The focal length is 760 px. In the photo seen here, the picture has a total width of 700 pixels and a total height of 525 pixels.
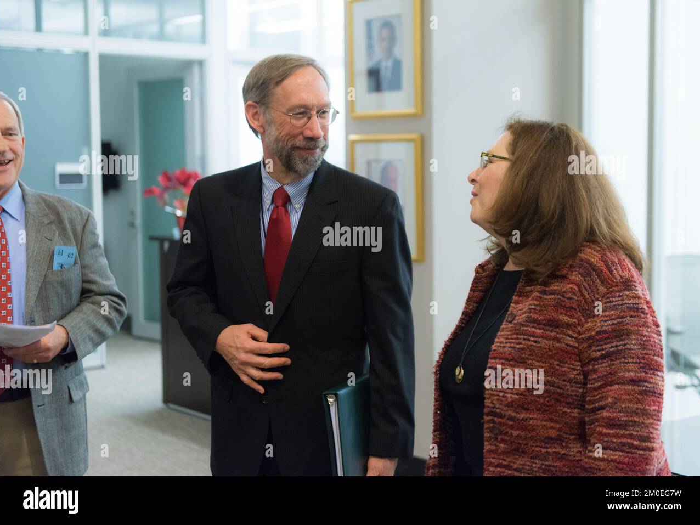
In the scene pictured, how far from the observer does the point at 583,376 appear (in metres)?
1.42

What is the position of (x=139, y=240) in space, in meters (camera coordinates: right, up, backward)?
(-2.02, 0.21, -7.30)

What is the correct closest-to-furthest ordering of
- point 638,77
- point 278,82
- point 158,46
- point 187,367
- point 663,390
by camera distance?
point 663,390 < point 278,82 < point 638,77 < point 187,367 < point 158,46

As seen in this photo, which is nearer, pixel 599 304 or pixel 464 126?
pixel 599 304

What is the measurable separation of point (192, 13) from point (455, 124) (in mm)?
3862

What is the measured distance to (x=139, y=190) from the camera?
7.20m

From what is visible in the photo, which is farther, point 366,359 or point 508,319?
point 366,359

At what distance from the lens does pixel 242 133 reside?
730 centimetres

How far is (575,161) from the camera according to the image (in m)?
1.53

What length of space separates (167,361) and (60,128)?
221 centimetres

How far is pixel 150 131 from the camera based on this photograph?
7.25 meters

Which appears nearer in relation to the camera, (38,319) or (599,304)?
(599,304)

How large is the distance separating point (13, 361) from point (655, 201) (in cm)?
294

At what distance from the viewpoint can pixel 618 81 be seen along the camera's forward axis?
3828 mm

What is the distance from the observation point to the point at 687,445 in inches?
138

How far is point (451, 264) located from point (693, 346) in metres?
1.18

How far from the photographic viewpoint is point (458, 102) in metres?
3.75

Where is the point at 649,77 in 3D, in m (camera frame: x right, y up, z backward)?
(1.43, 0.88, -3.64)

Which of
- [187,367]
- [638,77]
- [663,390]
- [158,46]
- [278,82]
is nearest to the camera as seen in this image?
[663,390]

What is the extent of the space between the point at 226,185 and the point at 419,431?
2.31 meters

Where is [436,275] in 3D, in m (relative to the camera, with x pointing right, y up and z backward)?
(0.42, -0.06, -3.74)

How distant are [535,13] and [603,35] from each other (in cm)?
36

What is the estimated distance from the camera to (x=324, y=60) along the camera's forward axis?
766 centimetres
